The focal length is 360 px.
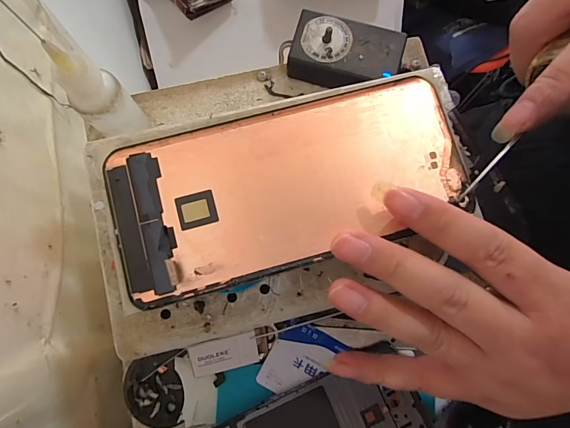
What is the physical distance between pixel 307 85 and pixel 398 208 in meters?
0.199

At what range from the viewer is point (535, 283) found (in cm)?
14.9

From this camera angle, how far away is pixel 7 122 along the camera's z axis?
29.7 centimetres

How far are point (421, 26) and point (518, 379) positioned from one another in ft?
3.330

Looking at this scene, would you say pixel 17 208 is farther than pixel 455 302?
Yes

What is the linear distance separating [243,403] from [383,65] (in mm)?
276

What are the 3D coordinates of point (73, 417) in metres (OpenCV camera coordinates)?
(-0.173, 0.166, 0.294)

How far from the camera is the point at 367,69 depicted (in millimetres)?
287

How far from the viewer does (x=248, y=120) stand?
170 mm

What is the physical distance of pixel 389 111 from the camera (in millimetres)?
175

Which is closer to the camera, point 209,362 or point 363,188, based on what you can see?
point 363,188

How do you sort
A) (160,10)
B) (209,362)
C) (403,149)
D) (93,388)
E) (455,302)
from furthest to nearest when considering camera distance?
1. (160,10)
2. (93,388)
3. (209,362)
4. (403,149)
5. (455,302)

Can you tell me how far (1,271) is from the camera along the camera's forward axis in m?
0.258

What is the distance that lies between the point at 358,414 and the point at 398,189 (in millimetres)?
176

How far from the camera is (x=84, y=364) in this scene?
322mm

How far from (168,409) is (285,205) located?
0.202 m

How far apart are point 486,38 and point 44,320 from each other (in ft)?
3.834

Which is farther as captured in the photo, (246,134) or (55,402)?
(55,402)

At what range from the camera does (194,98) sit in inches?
12.26

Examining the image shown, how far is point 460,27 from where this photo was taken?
96.8 cm

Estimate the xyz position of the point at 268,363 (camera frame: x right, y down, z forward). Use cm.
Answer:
(-1.2, 11.0, 26.3)

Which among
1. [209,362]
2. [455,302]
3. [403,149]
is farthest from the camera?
[209,362]

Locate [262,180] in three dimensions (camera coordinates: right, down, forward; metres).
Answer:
(-0.010, -0.016, 0.168)
